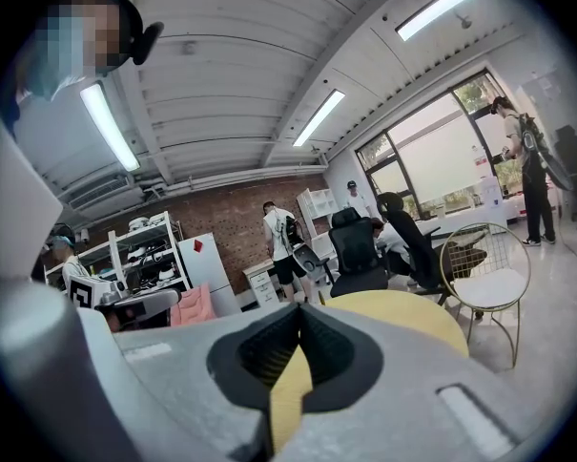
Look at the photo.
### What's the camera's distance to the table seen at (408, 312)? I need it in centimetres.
It's roughly 33.3cm from the lens.

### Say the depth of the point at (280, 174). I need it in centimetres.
Roughly 346.7cm.

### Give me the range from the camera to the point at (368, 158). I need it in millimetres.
About 3197mm from the camera.

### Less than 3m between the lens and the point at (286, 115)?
Yep

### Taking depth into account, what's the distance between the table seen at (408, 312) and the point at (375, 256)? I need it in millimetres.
Straight line: 1181mm.

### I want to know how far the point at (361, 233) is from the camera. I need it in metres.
I'd estimate 1.471m.

